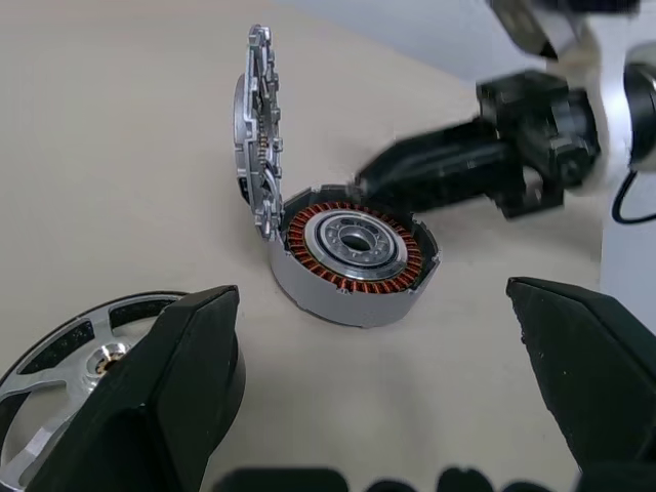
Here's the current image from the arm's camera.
I'm wondering how far the spot at pixel (262, 157) is from the spot at pixel (130, 311). Report lengths in metres. Digits only.
0.08
Of the two, the spot at pixel (377, 187) and the spot at pixel (92, 381), which is closest to the camera?
spot at pixel (92, 381)
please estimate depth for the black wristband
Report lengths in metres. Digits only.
Can't see any black wristband
